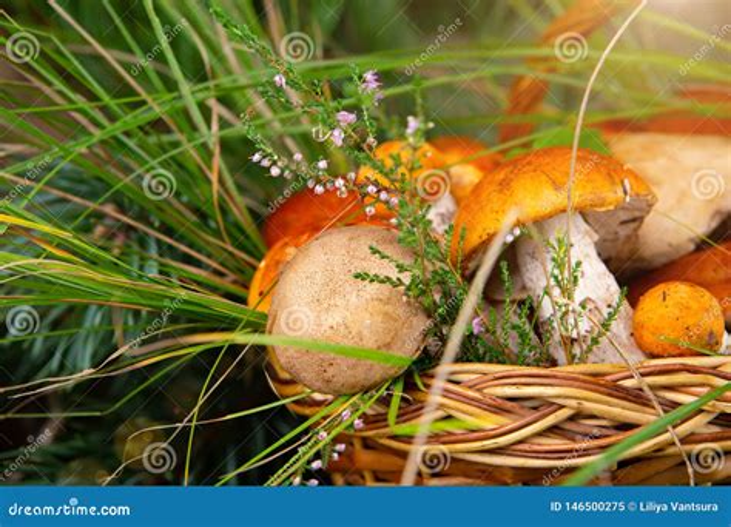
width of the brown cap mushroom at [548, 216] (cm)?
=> 8.2 centimetres
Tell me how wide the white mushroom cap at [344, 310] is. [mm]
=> 67 millimetres
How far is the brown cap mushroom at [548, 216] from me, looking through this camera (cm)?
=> 53.1 centimetres
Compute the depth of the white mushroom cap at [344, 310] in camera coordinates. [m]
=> 0.507 metres
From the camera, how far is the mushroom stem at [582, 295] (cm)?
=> 56.5 centimetres
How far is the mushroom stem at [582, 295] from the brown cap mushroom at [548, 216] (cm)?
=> 5.2 centimetres
